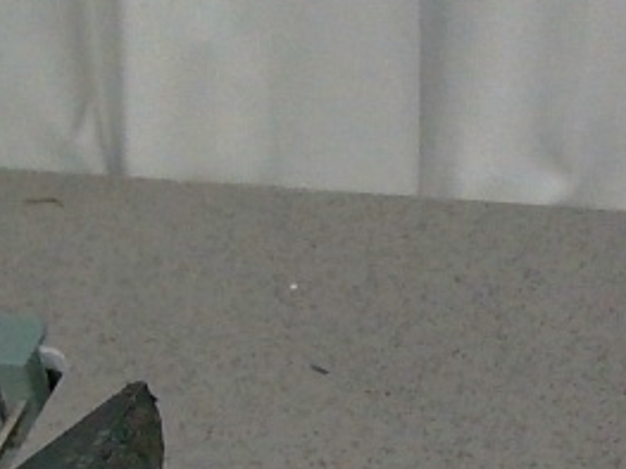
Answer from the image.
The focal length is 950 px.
Please tell me the depth of point x=229, y=286 as seen from the camera. Answer: 577 millimeters
Please tell me the depth of point x=115, y=263 as seen from the camera. Answer: 601 millimeters
Please tell me the depth of point x=332, y=158 as seen from the camera. Answer: 658 millimeters
Please tell me the depth of point x=555, y=255 as seen from the camera. Answer: 593 millimeters
Please tell me the depth of point x=429, y=163 as seen from the camera. Answer: 653 millimeters
Please tell me the depth of point x=486, y=146 as seen from the camera. Answer: 634 millimeters
Range to point x=491, y=155? Answer: 638 millimeters
how far apart point x=491, y=155 and point x=332, y=158 Answer: 109 millimeters
